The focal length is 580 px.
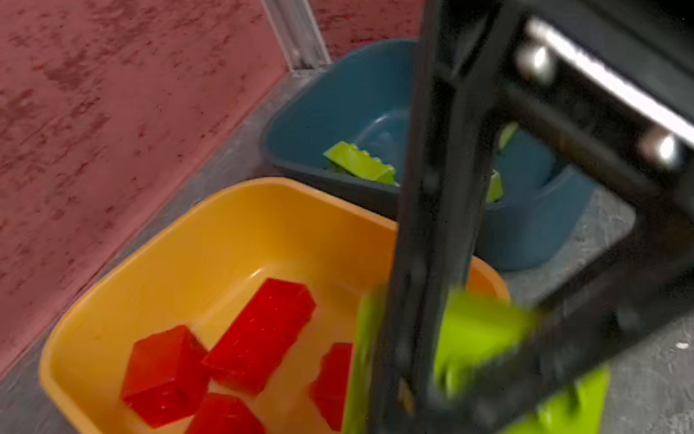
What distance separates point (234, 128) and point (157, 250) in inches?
11.43

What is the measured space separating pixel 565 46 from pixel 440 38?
0.017 metres

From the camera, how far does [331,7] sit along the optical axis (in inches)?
27.48

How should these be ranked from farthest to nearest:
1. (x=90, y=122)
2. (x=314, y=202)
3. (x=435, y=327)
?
1. (x=90, y=122)
2. (x=314, y=202)
3. (x=435, y=327)

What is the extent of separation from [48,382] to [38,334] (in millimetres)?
194

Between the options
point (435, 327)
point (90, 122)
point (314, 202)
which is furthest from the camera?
point (90, 122)

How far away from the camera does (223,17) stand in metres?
0.655

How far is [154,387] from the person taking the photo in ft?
1.184

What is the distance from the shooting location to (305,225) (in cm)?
40.7

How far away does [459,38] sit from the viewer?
0.268 ft

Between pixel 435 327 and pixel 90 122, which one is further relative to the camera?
pixel 90 122

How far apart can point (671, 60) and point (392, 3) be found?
618 mm

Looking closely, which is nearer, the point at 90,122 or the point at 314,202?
the point at 314,202

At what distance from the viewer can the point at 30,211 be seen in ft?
1.684

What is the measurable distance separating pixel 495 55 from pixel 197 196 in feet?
1.645

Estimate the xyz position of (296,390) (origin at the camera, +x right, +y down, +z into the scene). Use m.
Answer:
(-0.024, 0.094, 0.360)

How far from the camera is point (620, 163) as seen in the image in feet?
0.249

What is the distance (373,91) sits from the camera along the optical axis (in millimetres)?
521

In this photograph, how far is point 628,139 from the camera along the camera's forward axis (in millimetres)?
76

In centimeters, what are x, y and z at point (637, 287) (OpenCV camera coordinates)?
(4.2, 1.0, 7.8)

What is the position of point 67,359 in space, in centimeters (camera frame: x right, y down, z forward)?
(-14.1, 7.1, 36.5)

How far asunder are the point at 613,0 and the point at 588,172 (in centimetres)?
2.4

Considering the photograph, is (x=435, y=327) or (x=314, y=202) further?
(x=314, y=202)
